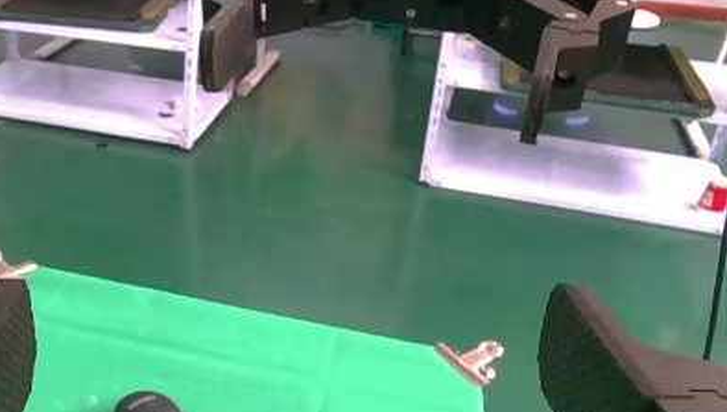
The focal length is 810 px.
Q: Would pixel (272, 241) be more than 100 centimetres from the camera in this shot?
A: yes
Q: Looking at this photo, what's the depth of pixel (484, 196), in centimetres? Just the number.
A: 245.5
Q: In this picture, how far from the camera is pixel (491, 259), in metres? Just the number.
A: 2.155
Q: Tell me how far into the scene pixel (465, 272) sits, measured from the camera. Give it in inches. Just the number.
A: 81.9
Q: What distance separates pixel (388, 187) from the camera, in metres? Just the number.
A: 2.431
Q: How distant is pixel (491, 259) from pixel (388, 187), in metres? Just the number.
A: 0.425
